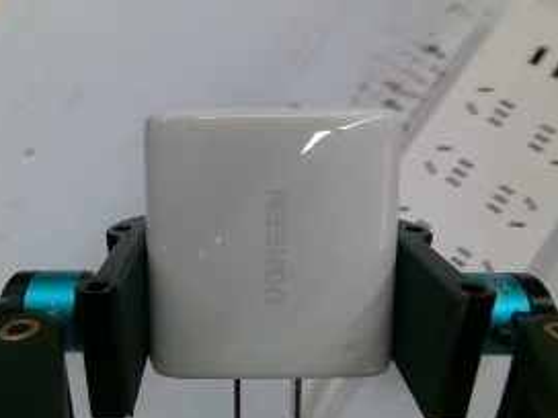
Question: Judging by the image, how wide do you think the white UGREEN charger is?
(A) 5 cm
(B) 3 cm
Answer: (A) 5 cm

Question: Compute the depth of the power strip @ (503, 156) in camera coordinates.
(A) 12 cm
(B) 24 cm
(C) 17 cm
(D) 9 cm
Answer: (B) 24 cm

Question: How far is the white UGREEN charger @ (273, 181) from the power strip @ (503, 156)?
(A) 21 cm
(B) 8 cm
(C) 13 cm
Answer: (A) 21 cm

